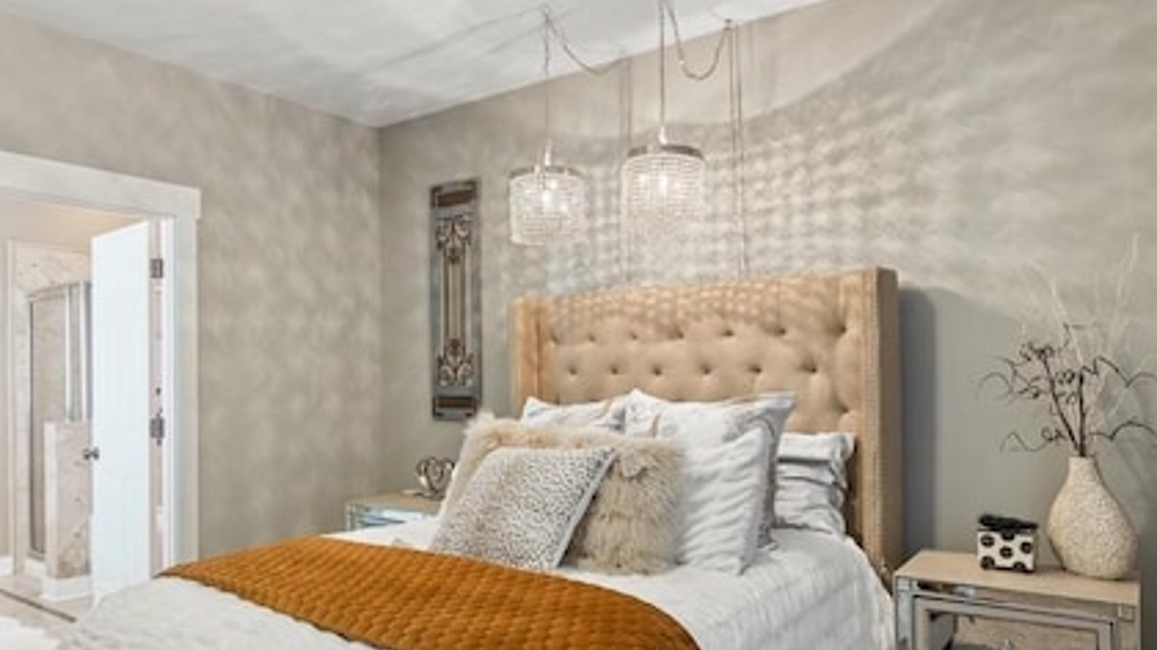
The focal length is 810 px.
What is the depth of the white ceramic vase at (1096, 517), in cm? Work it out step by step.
Edges: (1068, 460), (1131, 571)
Physical size ≈ 35.9 cm
Apparent size = √((1131 − 1068)² + (571 − 460)²) = 128 px
Distance = focal length × physical size ÷ apparent size = 810 × 35.9 ÷ 128 = 227.2 cm
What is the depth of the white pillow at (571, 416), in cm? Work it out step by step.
Edges: (523, 407), (623, 416)
Physical size ≈ 37.7 cm
Apparent size = √((623 − 523)² + (416 − 407)²) = 100 px
Distance = focal length × physical size ÷ apparent size = 810 × 37.7 ÷ 100 = 305.4 cm
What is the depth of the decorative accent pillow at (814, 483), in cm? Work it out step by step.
Edges: (815, 432), (815, 531)
Physical size ≈ 32.8 cm
Apparent size = 531 − 432 = 99 px
Distance = focal length × physical size ÷ apparent size = 810 × 32.8 ÷ 99 = 268.4 cm
